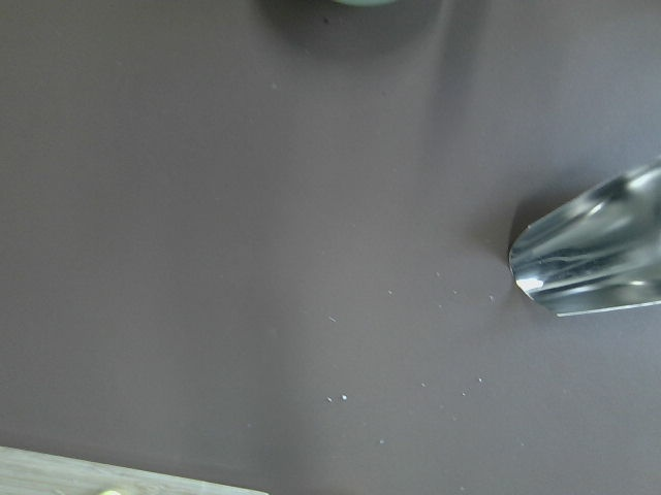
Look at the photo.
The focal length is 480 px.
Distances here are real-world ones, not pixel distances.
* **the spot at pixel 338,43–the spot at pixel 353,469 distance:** 31.8 centimetres.
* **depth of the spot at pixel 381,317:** 35.7 centimetres.
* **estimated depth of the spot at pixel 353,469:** 36.7 centimetres.
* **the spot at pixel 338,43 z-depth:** 34.0 centimetres.
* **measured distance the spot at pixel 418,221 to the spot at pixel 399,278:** 4.5 centimetres.
